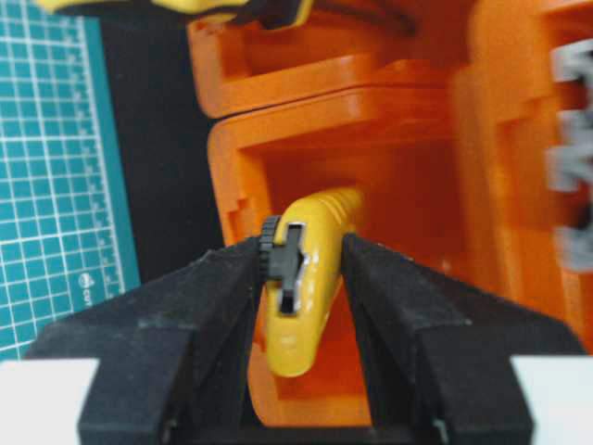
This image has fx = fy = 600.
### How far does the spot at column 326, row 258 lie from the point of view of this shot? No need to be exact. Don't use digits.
Fourteen centimetres

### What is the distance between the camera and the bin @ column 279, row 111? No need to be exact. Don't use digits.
Nineteen centimetres

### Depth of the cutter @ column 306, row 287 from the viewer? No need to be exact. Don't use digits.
Fourteen centimetres

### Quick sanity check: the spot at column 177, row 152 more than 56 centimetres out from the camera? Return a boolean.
False

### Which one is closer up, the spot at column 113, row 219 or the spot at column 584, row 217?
The spot at column 584, row 217

